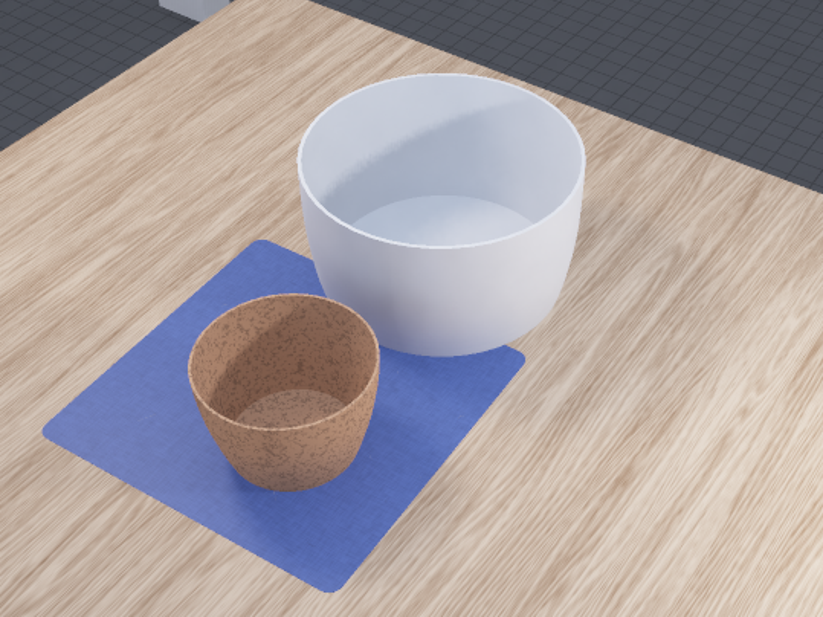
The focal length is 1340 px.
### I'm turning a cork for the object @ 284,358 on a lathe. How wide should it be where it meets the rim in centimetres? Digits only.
14.1

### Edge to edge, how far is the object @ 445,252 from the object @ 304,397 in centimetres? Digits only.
4.0

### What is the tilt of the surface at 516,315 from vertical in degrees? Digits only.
9

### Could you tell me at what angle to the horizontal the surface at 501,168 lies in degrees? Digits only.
82

